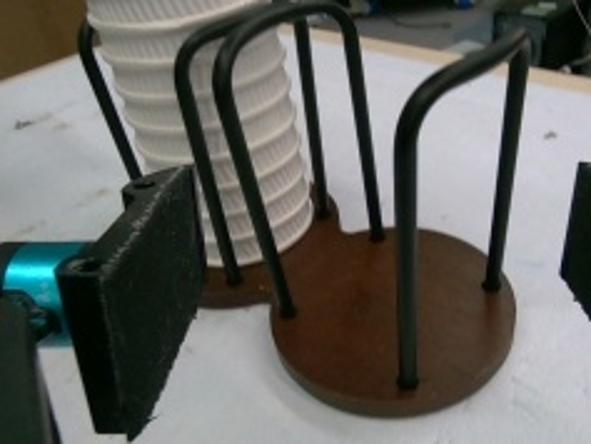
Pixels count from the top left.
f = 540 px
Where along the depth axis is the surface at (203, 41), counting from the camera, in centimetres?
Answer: 20.3 centimetres
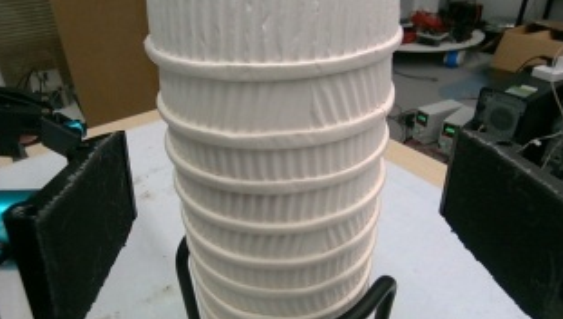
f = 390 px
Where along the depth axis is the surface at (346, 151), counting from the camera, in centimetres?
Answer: 11.6 centimetres
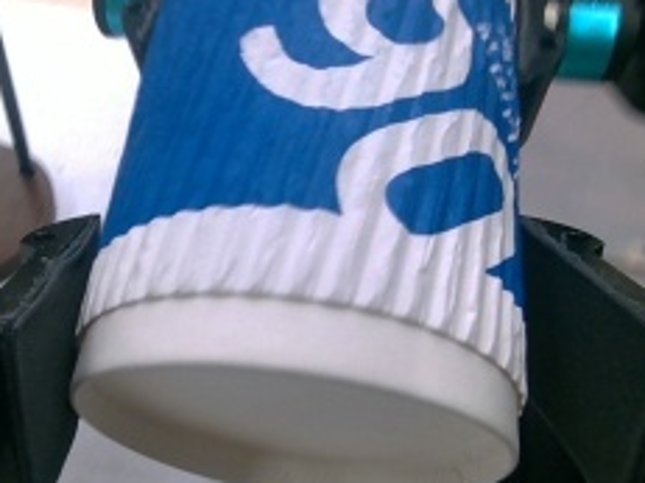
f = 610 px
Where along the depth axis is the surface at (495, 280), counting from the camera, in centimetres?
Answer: 7.7 centimetres
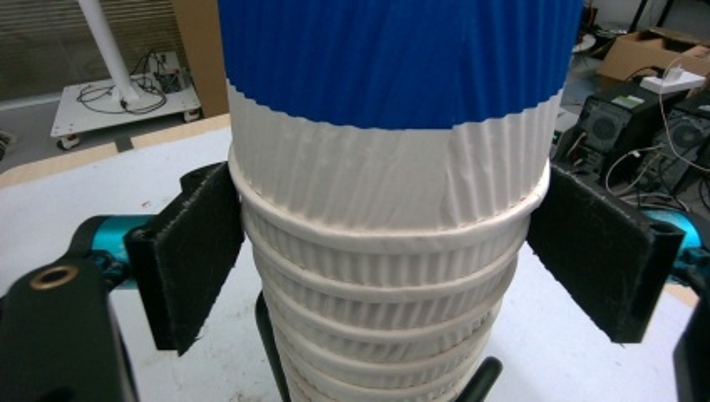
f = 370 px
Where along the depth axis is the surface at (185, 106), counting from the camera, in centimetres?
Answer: 185.2 centimetres
